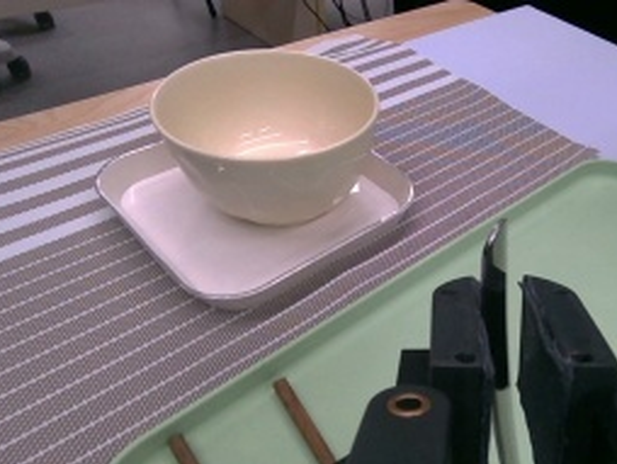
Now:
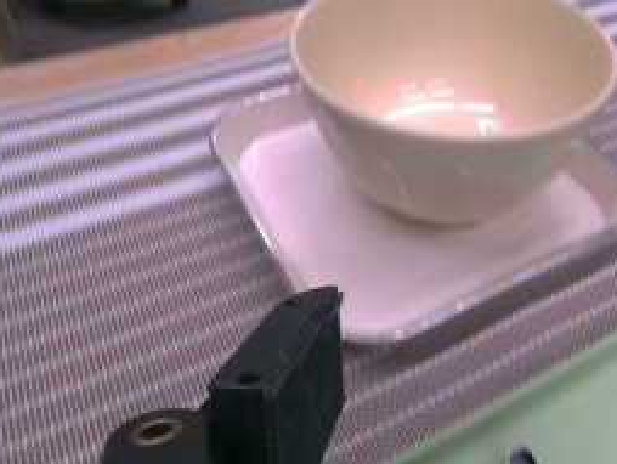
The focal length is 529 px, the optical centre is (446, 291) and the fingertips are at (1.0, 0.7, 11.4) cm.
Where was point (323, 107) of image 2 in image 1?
[183, 153]
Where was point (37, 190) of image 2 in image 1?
out of view
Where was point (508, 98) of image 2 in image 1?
[315, 131]
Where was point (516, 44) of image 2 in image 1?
[314, 93]
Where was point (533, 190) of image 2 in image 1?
[344, 192]
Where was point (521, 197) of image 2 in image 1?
[335, 198]
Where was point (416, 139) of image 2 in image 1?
[254, 163]
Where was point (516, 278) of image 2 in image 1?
[334, 247]
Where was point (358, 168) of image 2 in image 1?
[215, 194]
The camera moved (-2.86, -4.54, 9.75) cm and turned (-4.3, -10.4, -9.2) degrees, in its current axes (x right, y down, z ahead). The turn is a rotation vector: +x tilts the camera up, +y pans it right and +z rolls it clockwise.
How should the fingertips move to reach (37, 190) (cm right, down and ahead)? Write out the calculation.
Match in image 1: out of view, so can't triangulate
Estimated depth ≈ 22.8 cm
Right of the camera ≈ -17.8 cm
Down from the camera ≈ -4.4 cm
Offset = (right, down, depth) − fingertips = (-17.8, -4.4, 22.8) − (1.0, 0.7, 11.4) = (-18.8, -5.1, 11.4) cm
Would the fingertips close on that exact spot? no
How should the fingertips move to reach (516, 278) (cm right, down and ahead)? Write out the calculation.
Match in image 1: (334, 247)
Lens distortion: small
With the camera's turn undone = (334, 247) rotated by (4.3, 10.4, 9.2) degrees = (442, 198)
Shift in y = 198 − 278 = -80 px
Pixels from centre = 198 − 291 = -93 px
Depth = (focal length × move down − pixels from centre × move ahead) ÷ shift = (529 × (-4.54) − (-93) × 9.75) ÷ (-80) = (-2401.66 − (-906.75)) ÷ (-80) = -1494.91 ÷ (-80) = 18.7 cm
Right of the camera = (x − centre x) × depth ÷ focal length = (516 − 446) × 18.7 ÷ 529 = 2.5 cm
Down from the camera = (y − centre y) × depth ÷ focal length = (278 − 291) × 18.7 ÷ 529 = -0.5 cm
Offset = (right, down, depth) − fingertips = (2.5, -0.5, 18.7) − (1.0, 0.7, 11.4) = (1.5, -1.2, 7.3) cm
Would the fingertips close on that exact spot? no
